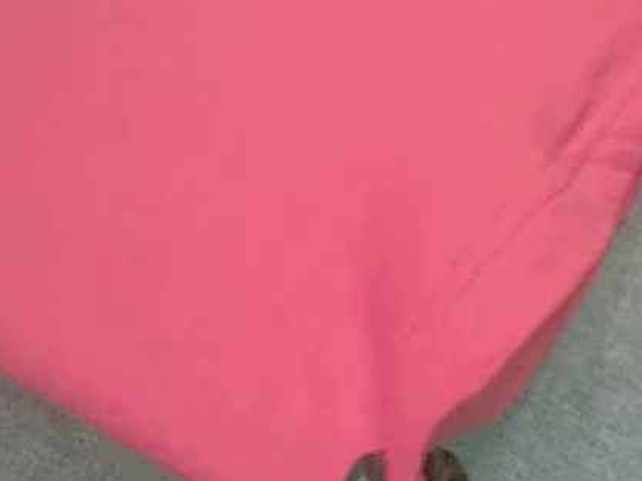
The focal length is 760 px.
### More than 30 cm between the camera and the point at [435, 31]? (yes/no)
No.

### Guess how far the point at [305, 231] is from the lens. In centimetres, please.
About 15.5 cm.

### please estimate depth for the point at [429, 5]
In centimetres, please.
Roughly 19.7 cm from the viewpoint.

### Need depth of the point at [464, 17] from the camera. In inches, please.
About 7.6 in from the camera.

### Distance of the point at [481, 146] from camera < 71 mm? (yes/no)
No.

